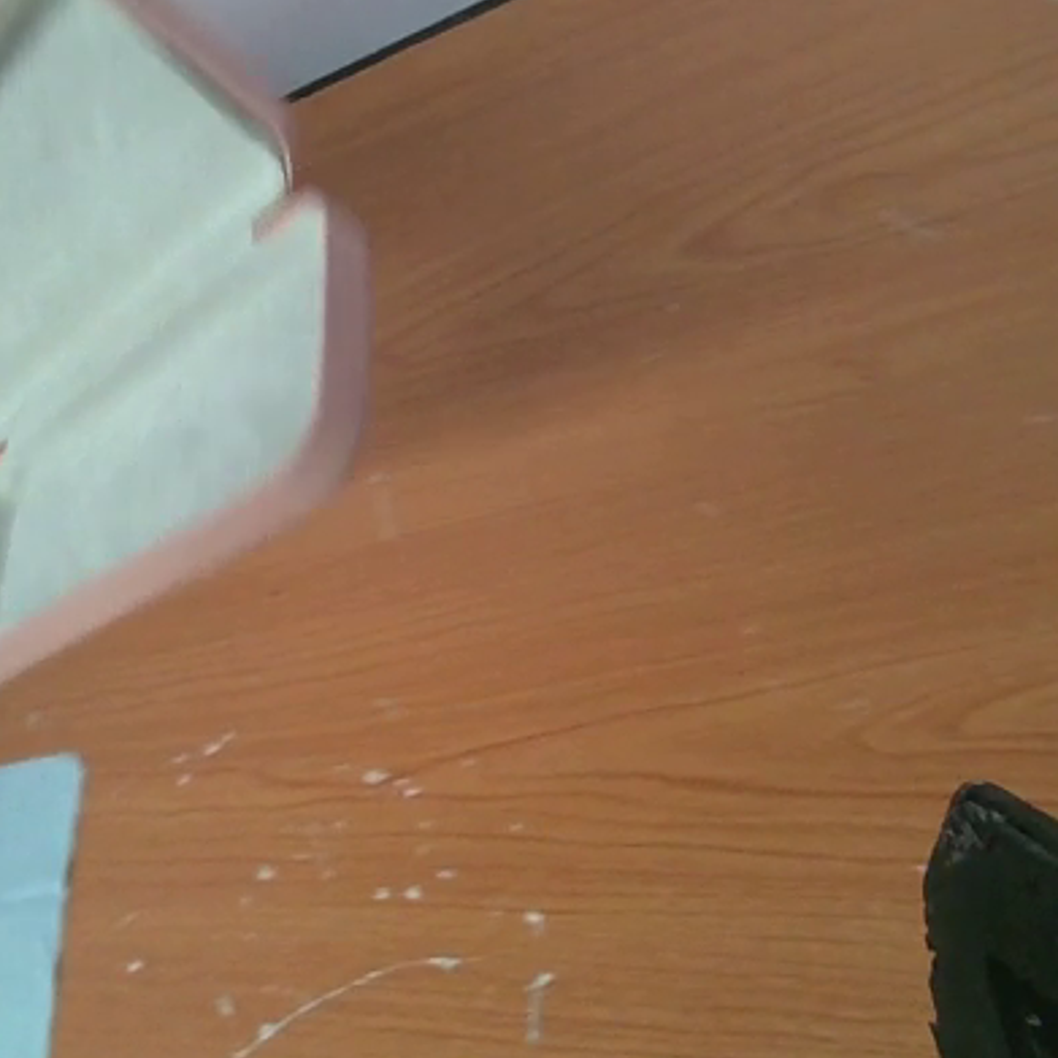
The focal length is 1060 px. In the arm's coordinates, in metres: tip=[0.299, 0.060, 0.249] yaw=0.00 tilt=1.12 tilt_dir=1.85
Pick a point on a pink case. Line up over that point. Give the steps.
Pink case: pixel (299, 223)
Spot straight below the gripper: (885, 1014)
Error right in the picture ≈ -0.051 m
Error up in the picture ≈ 0.137 m
Picture right, in the arm's axes = (cos(yaw), sin(yaw)) = (cos(0.00), sin(0.00)) = (1.000, 0.000)
Picture up, in the arm's axes = (-sin(yaw), cos(yaw)) = (0.000, 1.000)
Move = error right × picture right + error up × picture up = -0.051 × (1.000, 0.000) + 0.137 × (0.000, 1.000) = (-0.051, 0.137) m
New position = tip + move = (0.299, 0.060) + (-0.051, 0.137) = (0.248, 0.197) m
Distance to move = √((-0.051)² + 0.137²) = 0.146 m
Lined up before moving (within 0.02 m)? 0.146 ≥ 0.02, so no
